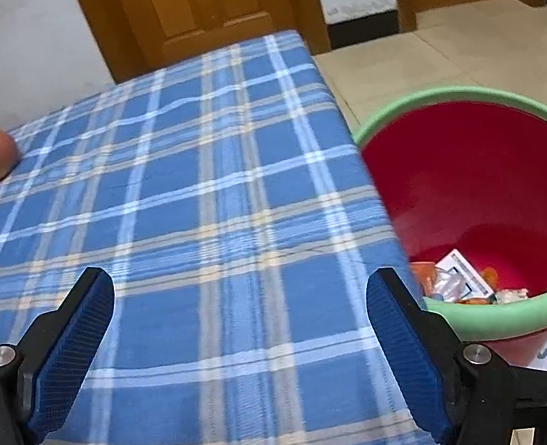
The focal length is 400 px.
**Tell me the distance from the viewpoint to pixel column 68, row 195. (Unit: millimetres) Tell me briefly.**
Roughly 347 mm.

**what depth is pixel column 188, row 279 at
(Unit: millimetres) Tell me briefly.**
Roughly 248 mm.

**Pixel column 59, row 397 nearer to the lens than pixel column 218, row 21?**
yes

**Tell me the distance from the viewpoint to pixel column 24, row 92. (Unit: millimetres) Tell me briefly.**
Close to 1550 mm.

**How far does pixel column 435, row 83 lie from the point of view of this shot (millimetres)? Tell me briefly.**
About 1314 mm from the camera.

**Determine whether pixel column 362, row 433 is positioned at a distance of less than 240 mm from the camera.**
yes

**Report the point-to-point distance between pixel column 59, row 397 and pixel column 68, row 195. (Unit: millimetres) Tell me briefly.**
I get 316 mm.

